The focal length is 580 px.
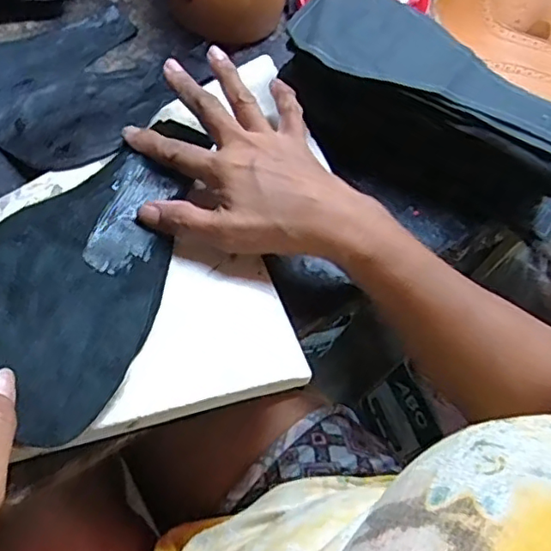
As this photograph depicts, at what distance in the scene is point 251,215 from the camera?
347 millimetres

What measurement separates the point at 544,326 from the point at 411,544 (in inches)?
9.67

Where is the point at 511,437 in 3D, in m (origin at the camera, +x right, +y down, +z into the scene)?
(0.086, 0.059, 0.224)

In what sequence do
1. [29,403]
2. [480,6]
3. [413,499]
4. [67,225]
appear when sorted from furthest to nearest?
[480,6] → [67,225] → [29,403] → [413,499]

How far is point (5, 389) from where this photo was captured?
0.28 meters

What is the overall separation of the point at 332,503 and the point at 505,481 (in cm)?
11.1

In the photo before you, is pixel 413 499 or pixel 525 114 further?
pixel 525 114

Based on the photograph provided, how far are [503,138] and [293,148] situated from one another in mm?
152

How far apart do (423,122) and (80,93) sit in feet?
0.87

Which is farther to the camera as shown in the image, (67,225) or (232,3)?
(232,3)

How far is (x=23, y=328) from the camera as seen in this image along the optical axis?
0.30 metres

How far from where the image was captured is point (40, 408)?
290 mm

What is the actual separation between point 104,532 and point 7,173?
251 millimetres

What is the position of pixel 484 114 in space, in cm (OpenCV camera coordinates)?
(14.6, -11.4, 41.6)

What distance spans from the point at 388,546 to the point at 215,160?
244mm

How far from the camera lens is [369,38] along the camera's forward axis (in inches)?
16.79

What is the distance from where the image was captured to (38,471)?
30.1 cm

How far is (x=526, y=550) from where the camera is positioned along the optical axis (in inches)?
6.98

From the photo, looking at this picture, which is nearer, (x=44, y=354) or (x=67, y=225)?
(x=44, y=354)

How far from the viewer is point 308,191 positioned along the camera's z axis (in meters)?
0.35

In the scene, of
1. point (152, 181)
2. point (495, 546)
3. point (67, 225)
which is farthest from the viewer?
point (152, 181)

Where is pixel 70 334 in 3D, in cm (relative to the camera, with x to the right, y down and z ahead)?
(-11.2, 3.2, 30.9)

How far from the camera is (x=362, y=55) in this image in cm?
41.4
